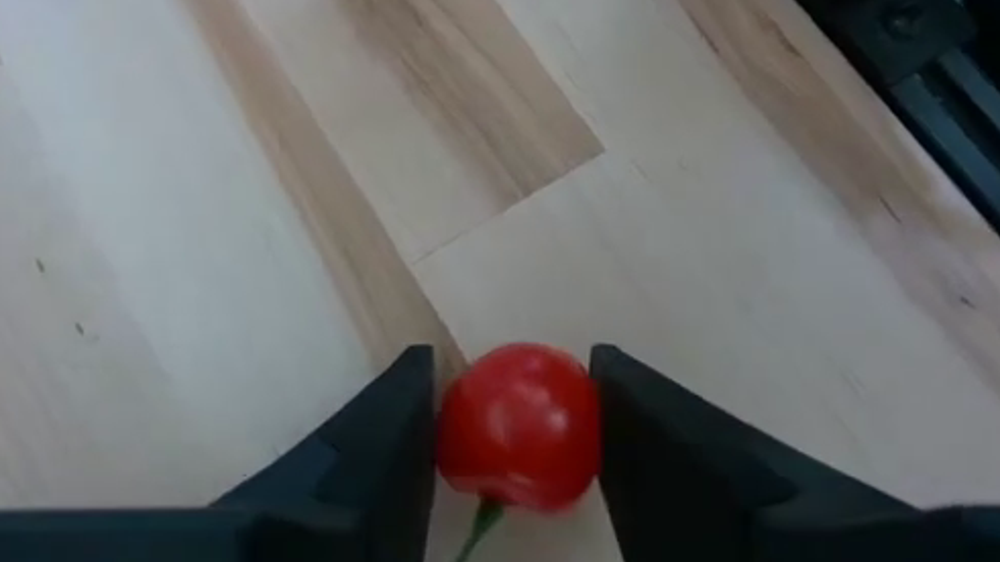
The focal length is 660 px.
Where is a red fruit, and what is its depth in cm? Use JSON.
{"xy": [520, 428], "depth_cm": 8.9}
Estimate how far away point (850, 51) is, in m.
0.122
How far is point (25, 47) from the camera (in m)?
0.115
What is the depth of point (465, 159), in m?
0.114
